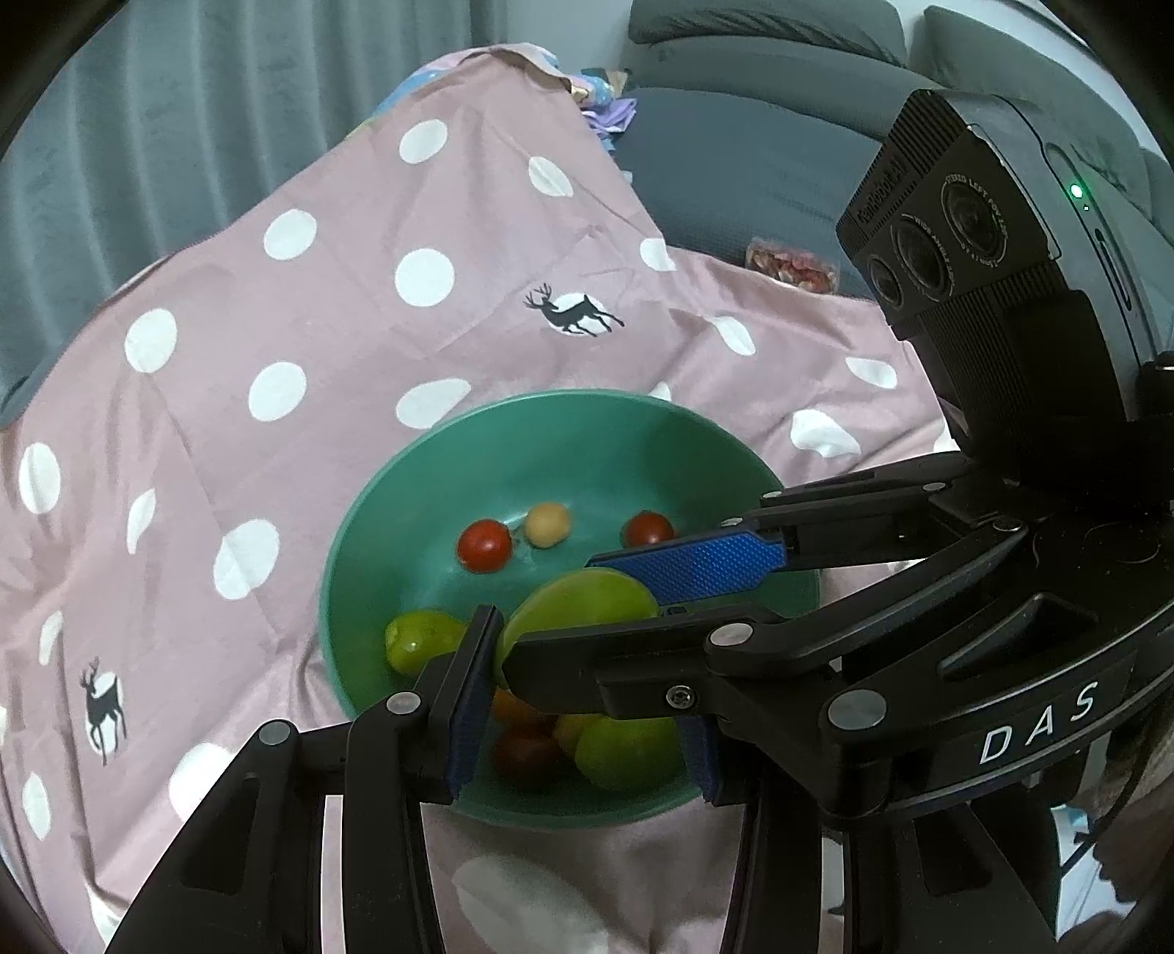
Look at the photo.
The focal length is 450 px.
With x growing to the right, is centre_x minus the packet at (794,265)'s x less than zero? yes
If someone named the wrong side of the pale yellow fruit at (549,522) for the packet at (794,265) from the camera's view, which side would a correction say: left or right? right
